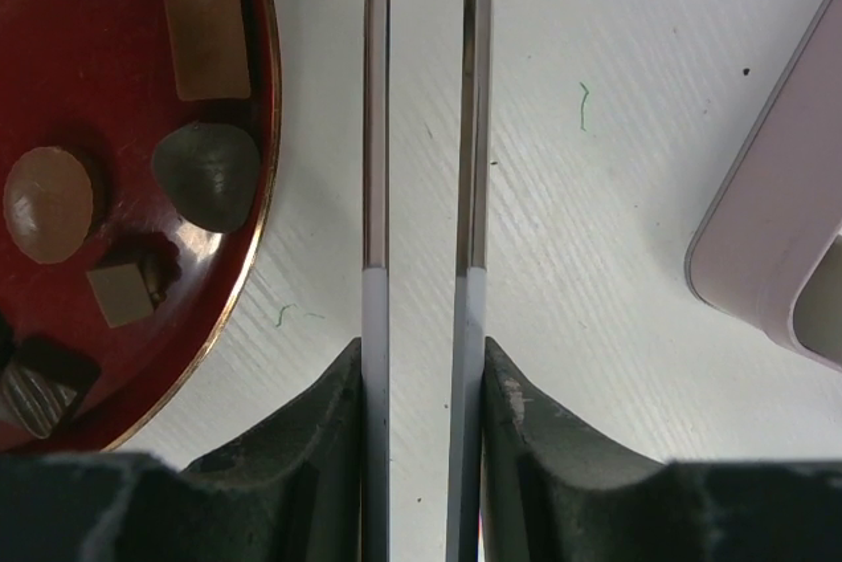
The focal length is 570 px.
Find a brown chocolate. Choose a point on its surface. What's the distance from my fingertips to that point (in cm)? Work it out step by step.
Where the fingertips would meet: at (423, 345), depth ~ 14.9 cm
Brown chocolate: at (53, 184), depth ~ 16.7 cm
Forward = object depth - fingertip depth = 16.7 - 14.9 = 1.8 cm
Right of the fingertips ~ -10.9 cm
Down from the fingertips ~ -4.5 cm
Distance = sqrt(forward**2 + right**2 + down**2) = sqrt(1.8**2 + (-10.9)**2 + (-4.5)**2) = 11.9 cm
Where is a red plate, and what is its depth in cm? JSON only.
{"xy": [19, 58], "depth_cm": 17.2}
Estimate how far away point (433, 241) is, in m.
0.215
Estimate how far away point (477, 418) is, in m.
0.115
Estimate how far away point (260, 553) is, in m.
0.052
